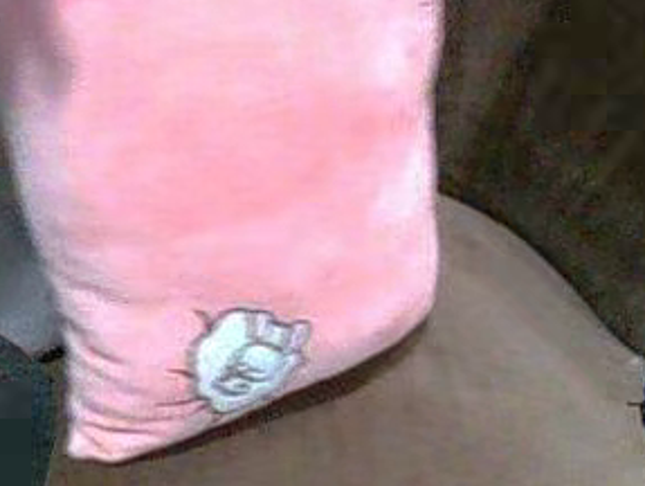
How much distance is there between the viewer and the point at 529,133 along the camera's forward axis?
0.789 metres

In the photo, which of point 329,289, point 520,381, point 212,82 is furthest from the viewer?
point 520,381

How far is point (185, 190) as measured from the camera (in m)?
0.479

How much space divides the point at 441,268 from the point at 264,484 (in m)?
0.268

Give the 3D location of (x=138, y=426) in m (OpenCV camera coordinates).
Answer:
(-0.110, 0.109, 0.536)

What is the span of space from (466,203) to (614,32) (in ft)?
0.657

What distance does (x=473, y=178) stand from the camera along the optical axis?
0.841 meters

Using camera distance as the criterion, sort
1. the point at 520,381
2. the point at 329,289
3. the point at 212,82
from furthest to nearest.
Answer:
the point at 520,381 → the point at 329,289 → the point at 212,82

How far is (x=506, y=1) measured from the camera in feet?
2.505

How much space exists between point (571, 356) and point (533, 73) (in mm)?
235

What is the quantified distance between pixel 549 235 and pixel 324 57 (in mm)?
385

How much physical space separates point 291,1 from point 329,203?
0.392 feet

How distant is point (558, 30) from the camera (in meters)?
0.756

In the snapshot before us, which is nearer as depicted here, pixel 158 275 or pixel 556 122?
pixel 158 275

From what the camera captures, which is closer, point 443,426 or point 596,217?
point 443,426

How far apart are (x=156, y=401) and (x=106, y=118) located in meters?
0.173

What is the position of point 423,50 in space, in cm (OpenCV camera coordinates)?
(5.7, -10.9, 53.5)

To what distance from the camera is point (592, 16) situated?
740 mm

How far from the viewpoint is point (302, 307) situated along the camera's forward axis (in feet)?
1.795

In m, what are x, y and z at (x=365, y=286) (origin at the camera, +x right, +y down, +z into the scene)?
(0.026, 0.028, 0.571)

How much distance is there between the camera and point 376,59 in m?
0.502

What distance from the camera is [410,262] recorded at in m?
0.594

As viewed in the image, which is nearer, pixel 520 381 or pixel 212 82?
pixel 212 82
